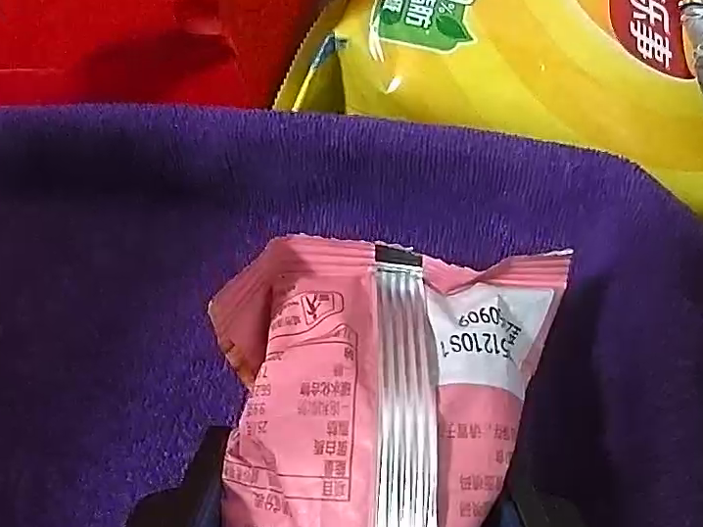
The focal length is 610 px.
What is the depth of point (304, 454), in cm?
8.8
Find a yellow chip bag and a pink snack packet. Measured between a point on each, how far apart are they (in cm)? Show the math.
Yellow chip bag: pixel (540, 45), depth ≈ 15.6 cm
Pink snack packet: pixel (374, 447), depth ≈ 8.8 cm
Offset in the image plane ≈ 10.5 cm
Depth offset = 15.6 − 8.8 = 6.8 cm
Total distance = √(offset in the image plane² + depth offset²) = √(10.5² + 6.8²) = 12.5 cm
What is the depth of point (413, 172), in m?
0.148
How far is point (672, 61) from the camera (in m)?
0.158
